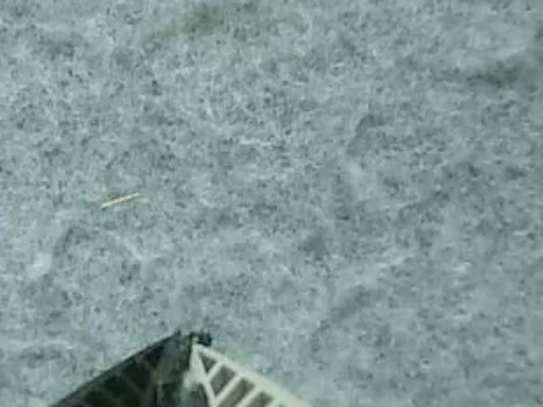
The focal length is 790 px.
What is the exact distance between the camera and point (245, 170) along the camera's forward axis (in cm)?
14.1

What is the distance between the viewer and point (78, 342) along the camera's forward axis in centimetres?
13.9

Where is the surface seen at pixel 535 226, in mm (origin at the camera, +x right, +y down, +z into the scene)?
(43, 4, 136)

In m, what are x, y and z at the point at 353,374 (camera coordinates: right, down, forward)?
(0.014, 0.029, 0.134)

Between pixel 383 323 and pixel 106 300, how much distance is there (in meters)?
0.048

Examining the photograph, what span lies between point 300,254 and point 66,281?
0.042m

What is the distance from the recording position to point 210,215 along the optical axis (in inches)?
5.52

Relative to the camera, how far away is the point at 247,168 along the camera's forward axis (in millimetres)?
141

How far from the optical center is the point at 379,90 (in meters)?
0.141

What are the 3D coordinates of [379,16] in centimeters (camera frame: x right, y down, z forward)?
(1.9, -3.3, 14.3)

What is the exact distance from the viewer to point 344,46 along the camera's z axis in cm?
14.3

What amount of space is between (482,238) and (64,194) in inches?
2.89

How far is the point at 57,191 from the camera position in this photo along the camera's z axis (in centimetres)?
14.3

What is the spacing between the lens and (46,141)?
0.145 metres

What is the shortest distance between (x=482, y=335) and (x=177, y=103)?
0.217 feet

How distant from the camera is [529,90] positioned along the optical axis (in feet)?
0.456

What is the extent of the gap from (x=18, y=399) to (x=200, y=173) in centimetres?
5.2

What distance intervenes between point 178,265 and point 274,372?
0.98 inches
